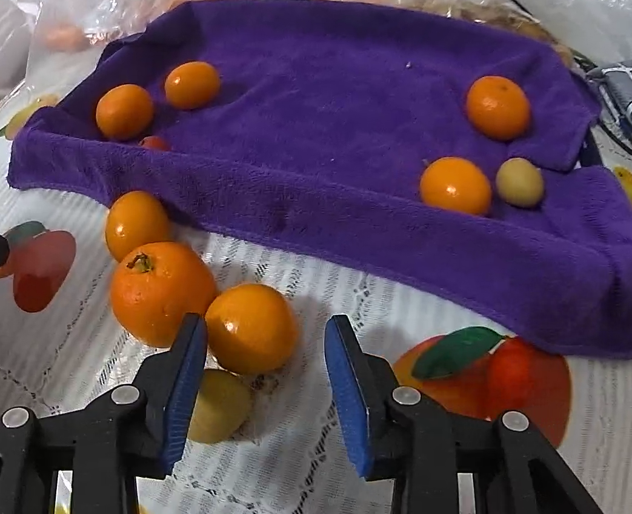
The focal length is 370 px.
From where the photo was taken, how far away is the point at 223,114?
0.707 ft

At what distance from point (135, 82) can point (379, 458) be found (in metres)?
0.284

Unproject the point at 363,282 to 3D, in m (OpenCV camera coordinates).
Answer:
(0.020, 0.011, 0.157)

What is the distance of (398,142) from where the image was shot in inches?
7.75

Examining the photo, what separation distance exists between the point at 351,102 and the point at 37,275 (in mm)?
213

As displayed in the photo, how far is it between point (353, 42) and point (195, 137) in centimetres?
15.3

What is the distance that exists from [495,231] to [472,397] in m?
0.063

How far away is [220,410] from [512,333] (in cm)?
11.9

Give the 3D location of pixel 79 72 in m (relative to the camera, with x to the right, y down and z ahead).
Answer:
(-0.236, -0.186, 0.287)

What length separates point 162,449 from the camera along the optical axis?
0.204 feet

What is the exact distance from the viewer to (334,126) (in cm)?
20.7

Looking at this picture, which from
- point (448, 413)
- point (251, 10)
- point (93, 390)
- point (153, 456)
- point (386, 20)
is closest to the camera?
point (153, 456)

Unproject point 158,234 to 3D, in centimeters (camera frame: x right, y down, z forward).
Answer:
(-6.8, -0.9, 15.0)

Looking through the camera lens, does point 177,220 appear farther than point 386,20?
No

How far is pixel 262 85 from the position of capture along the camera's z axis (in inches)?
9.10

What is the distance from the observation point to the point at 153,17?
273 mm

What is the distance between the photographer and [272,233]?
161 millimetres

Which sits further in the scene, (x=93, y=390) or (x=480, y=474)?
(x=93, y=390)

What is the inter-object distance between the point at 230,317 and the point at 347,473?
0.229ft

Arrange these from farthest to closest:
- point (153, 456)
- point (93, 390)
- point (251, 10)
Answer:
1. point (251, 10)
2. point (93, 390)
3. point (153, 456)

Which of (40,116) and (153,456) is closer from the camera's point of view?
(153,456)

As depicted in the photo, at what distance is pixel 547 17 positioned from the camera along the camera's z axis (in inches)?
9.28

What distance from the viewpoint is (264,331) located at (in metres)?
0.109
